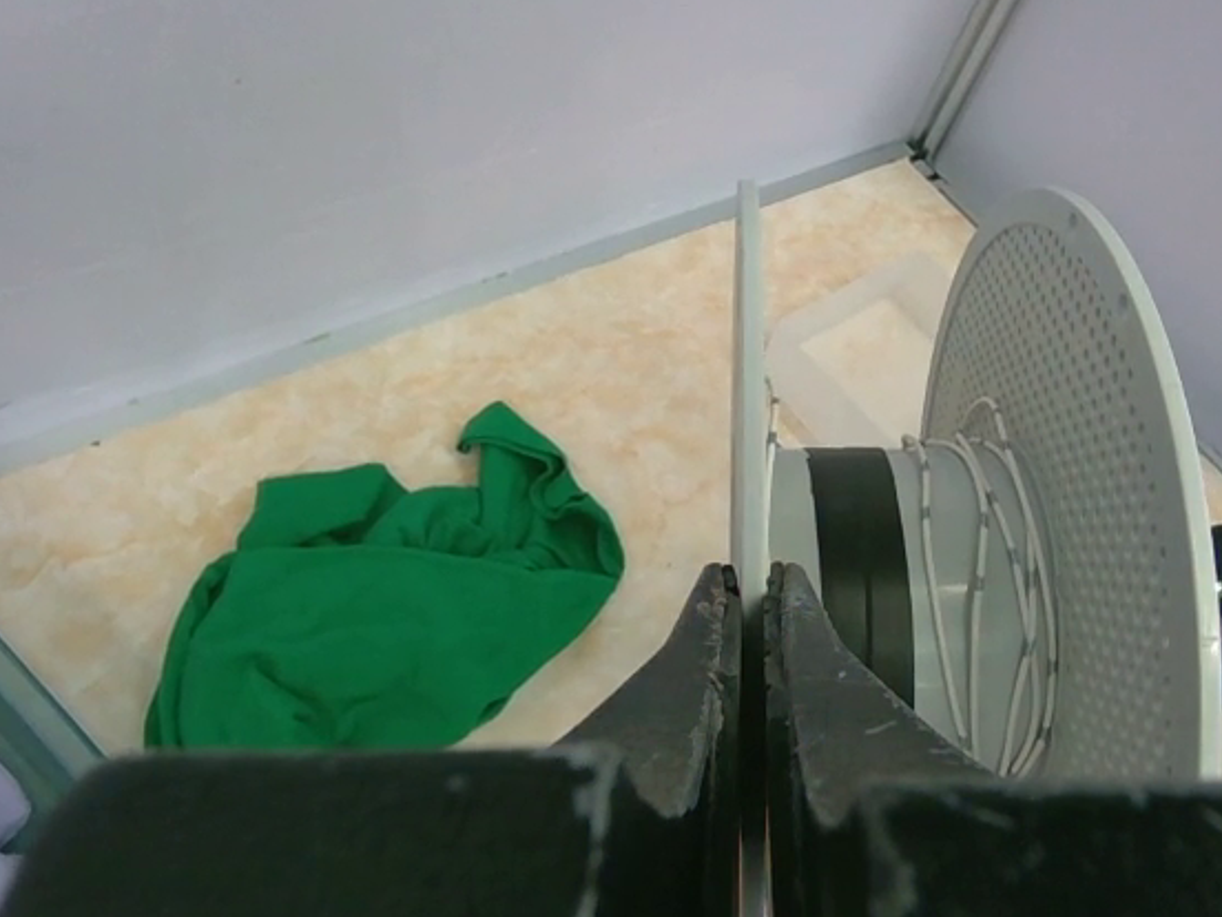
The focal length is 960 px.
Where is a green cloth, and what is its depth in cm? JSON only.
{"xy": [392, 599], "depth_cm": 50.6}
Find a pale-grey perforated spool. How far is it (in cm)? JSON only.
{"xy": [1050, 337], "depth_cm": 18.1}
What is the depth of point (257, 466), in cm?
58.6
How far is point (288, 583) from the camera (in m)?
0.49
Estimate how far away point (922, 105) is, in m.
0.96
